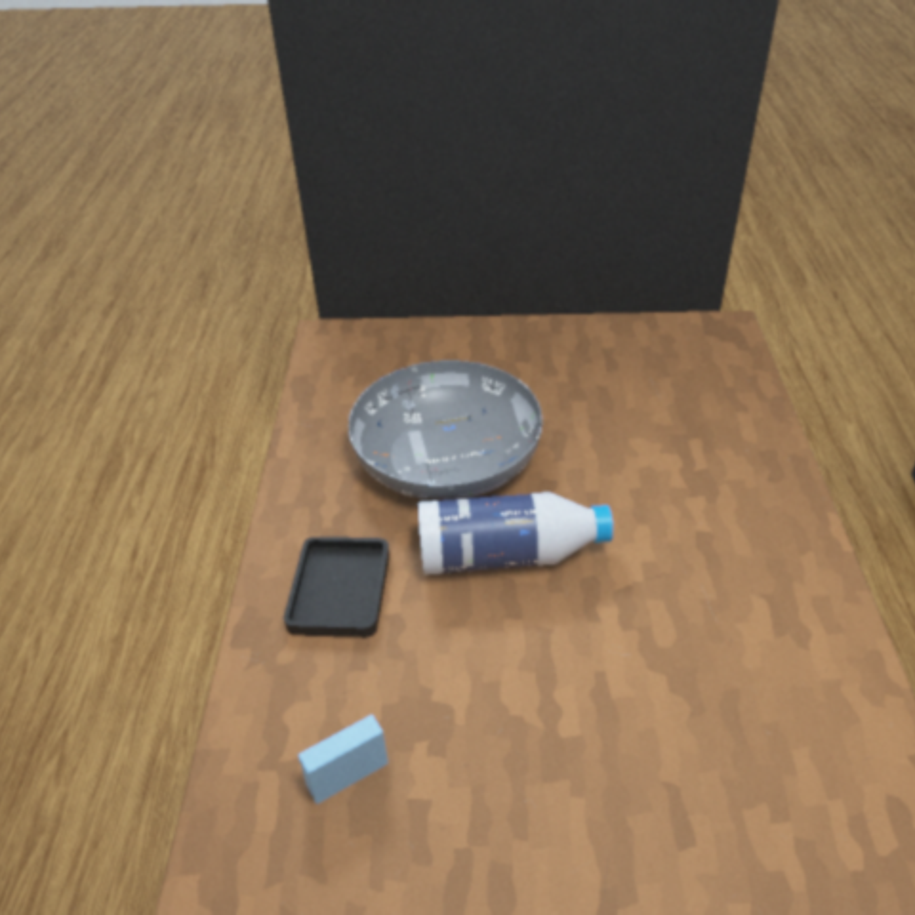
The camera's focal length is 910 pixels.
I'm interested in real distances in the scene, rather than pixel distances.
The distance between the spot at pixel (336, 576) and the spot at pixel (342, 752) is 18.4 centimeters.
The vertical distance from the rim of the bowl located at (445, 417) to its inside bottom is 4.2 centimeters.
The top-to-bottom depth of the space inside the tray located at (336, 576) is 0.9 centimeters.
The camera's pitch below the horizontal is 42°.
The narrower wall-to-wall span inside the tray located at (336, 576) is 6.3 centimeters.
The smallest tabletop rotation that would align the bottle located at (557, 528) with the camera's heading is 88°.
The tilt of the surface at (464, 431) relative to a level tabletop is 0°.
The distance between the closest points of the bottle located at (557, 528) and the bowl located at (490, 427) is 1.6 centimeters.
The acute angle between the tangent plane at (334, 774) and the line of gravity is 0°.
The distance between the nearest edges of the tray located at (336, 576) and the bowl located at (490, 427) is 4.5 centimeters.
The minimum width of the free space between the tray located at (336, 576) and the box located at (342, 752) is 9.3 centimeters.
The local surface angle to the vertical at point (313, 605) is 90°.
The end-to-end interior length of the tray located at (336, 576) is 8.4 centimeters.
